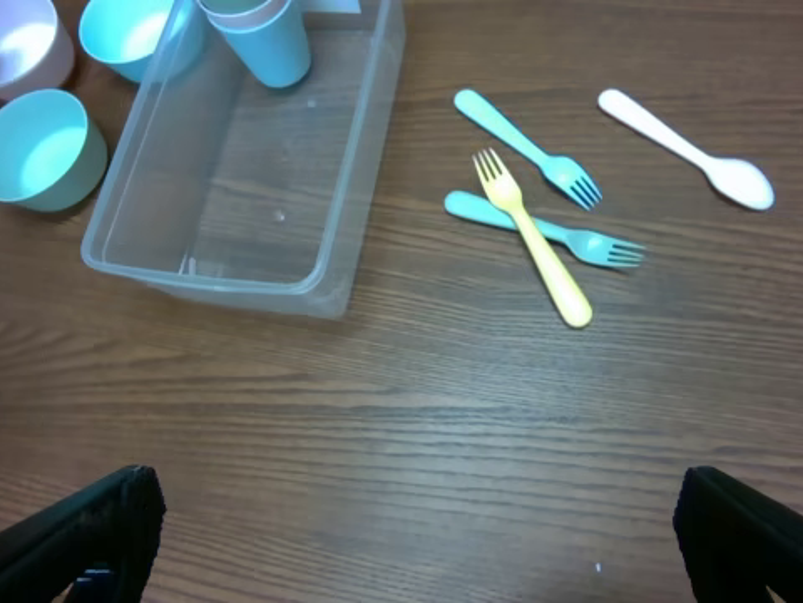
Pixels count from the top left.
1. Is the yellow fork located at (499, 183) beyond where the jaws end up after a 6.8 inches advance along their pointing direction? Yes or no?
yes
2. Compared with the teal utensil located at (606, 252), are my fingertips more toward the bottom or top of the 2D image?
bottom
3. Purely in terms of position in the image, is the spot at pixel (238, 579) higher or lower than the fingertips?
lower
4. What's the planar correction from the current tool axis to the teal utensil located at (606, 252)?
right 5.8 inches, down 2.7 inches
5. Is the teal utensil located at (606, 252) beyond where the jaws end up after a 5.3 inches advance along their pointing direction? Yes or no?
yes
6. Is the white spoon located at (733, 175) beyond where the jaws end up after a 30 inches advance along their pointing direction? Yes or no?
no
